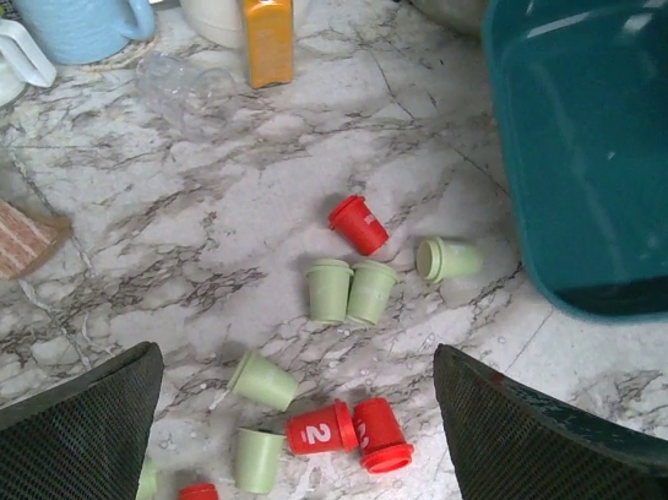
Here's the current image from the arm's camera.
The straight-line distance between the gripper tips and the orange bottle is 35 cm.
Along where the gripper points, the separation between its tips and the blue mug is 36 cm.
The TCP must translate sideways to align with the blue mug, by 19 cm to the left.
